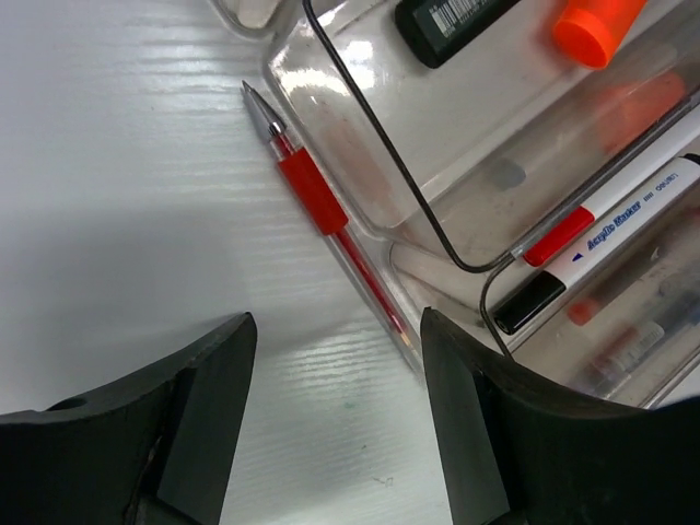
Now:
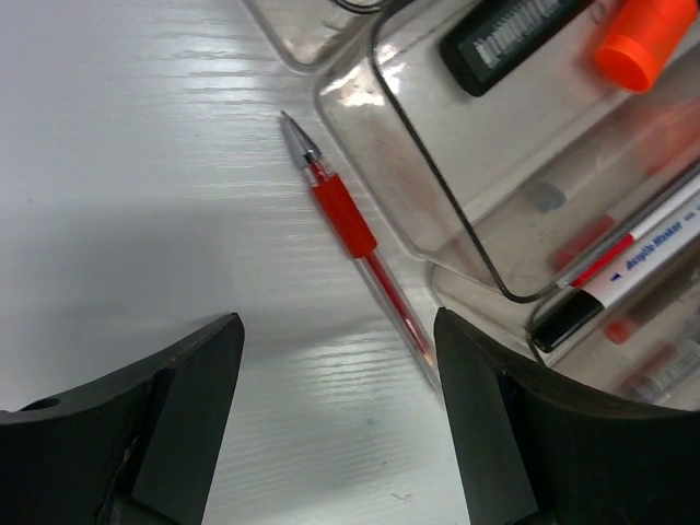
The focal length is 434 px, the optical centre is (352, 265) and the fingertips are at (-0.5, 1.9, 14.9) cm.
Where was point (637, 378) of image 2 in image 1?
[599, 360]
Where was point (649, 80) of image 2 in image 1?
[606, 56]
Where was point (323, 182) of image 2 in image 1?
[289, 156]
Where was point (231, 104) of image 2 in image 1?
[189, 76]
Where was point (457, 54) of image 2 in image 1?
[412, 21]
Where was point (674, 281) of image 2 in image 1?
[635, 262]
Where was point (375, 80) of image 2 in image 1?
[322, 47]
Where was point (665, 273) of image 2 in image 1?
[626, 255]
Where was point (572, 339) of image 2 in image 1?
[536, 321]
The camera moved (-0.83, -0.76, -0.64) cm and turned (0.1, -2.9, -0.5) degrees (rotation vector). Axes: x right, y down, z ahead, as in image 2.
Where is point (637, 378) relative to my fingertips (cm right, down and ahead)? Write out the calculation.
In image 1: (599, 360)
Lens distortion: small, but the shift is too small to rely on once the turn is undone
Depth ≈ 20.3 cm
Right of the camera ≈ 13.5 cm
Down from the camera ≈ 5.4 cm
Offset = (right, down, depth) − fingertips = (13.5, 5.4, 20.3) − (-0.5, 1.9, 14.9) = (14.0, 3.5, 5.4) cm
Is that point where the fingertips would close? no
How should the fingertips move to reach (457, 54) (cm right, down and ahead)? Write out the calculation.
In image 1: (412, 21)
Lens distortion: small
With the camera's turn undone = (412, 21) rotated by (-0.1, 2.9, 0.5) degrees = (437, 21)
Disparity in y = 21 − 54 = -33 px
Pixels from centre = 21 − 265 = -244 px
Depth = (focal length × move down − pixels from centre × move ahead) / disparity = (434 × (-0.76) − (-244) × (-0.64)) / (-33) = (-329.84 − 156.16) / (-33) = -486 / (-33) = 14.7 cm
Right of the camera = (x − centre x) × depth / focal length = (457 − 352) × 14.7 / 434 = 3.6 cm
Down from the camera = (y − centre y) × depth / focal length = (54 − 265) × 14.7 / 434 = -7.1 cm
Offset = (right, down, depth) − fingertips = (3.6, -7.1, 14.7) − (-0.5, 1.9, 14.9) = (4.1, -9.0, -0.2) cm
Is that point where the fingertips would close? no
